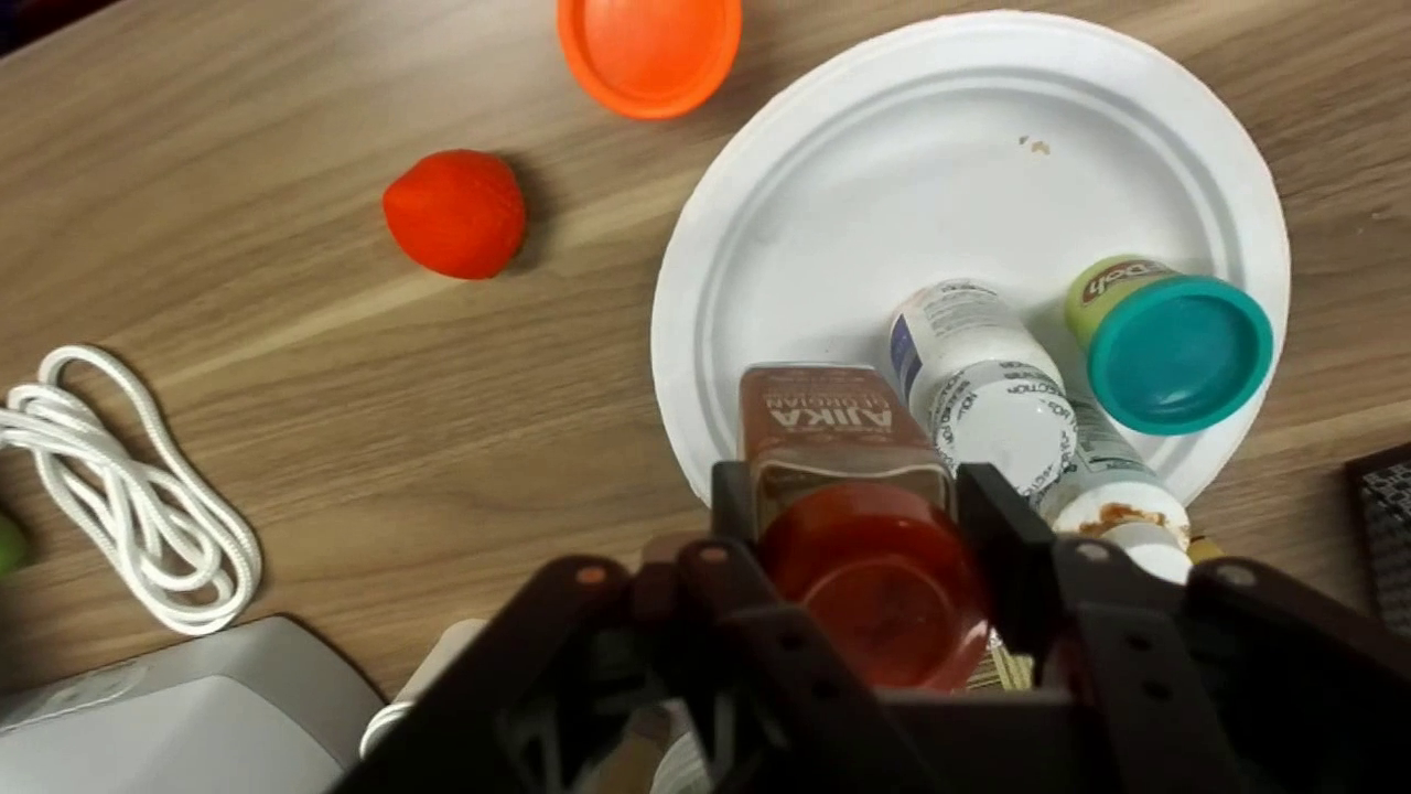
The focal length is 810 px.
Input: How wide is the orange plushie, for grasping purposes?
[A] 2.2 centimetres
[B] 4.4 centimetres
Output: [B] 4.4 centimetres
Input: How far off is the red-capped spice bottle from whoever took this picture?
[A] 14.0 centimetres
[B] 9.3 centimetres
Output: [A] 14.0 centimetres
